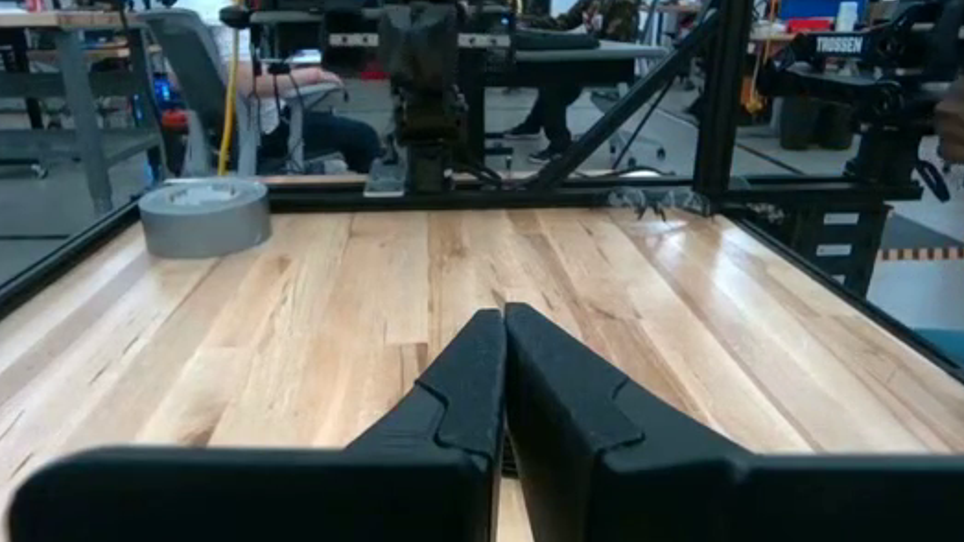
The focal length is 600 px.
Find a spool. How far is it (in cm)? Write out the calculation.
Pixel: (207, 214)
Opposite edges: (142, 222), (268, 213)
Apparent size = sqrt((268 - 142)^2 + (222 - 213)^2) = 126 px
True size: about 13.1 cm
Distance = focal length * true size / apparent size = 600 * 13.1 / 126 = 62.4 cm
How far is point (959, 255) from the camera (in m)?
2.265
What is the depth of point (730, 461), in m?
0.038
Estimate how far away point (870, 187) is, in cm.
79.2
